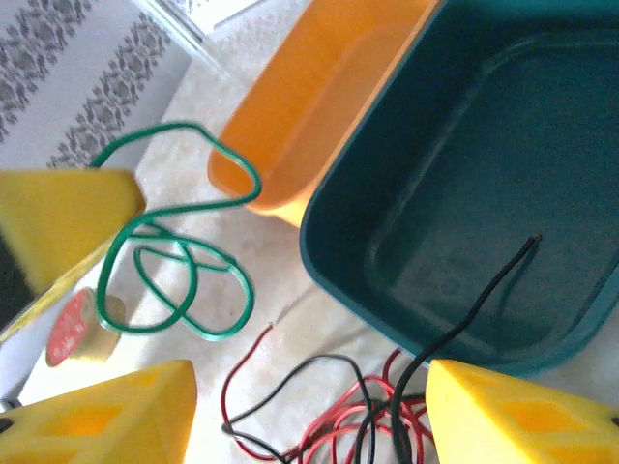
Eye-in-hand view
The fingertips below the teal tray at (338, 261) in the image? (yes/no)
yes

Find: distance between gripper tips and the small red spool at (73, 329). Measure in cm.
44.3cm

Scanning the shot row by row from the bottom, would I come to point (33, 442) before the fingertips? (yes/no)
yes

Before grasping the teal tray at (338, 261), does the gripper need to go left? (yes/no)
no

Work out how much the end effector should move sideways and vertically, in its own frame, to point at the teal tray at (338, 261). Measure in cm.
right 2.0cm, down 5.5cm

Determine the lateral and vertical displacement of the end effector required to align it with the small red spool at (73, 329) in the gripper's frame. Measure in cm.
left 27.1cm, down 21.3cm

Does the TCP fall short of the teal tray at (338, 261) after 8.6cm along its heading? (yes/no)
yes

